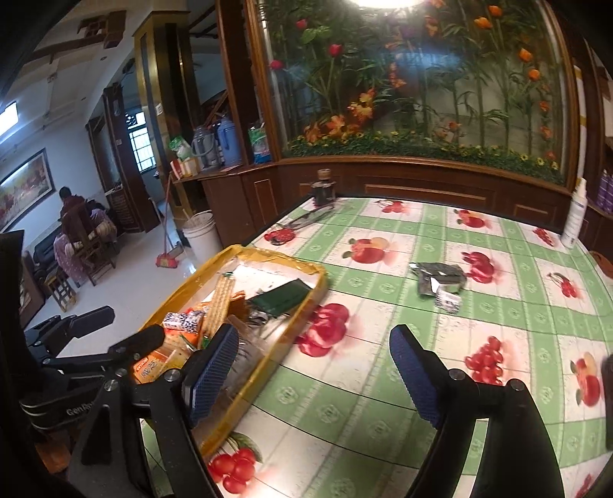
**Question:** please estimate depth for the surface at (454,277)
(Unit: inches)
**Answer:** Roughly 11.3 in.

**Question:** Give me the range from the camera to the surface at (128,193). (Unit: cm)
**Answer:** Estimated at 265.7 cm.

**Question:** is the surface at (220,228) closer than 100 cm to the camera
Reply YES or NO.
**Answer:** NO

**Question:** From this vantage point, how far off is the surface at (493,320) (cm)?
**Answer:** I'd estimate 23.9 cm.

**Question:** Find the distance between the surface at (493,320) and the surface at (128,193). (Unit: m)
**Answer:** Close to 4.056 m.

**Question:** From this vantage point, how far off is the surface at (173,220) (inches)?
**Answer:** It's about 84.0 in away.

